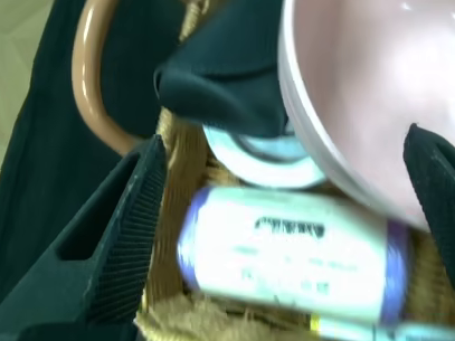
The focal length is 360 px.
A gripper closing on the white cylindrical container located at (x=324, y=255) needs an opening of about 6 centimetres.
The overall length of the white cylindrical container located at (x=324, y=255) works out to 11 centimetres.
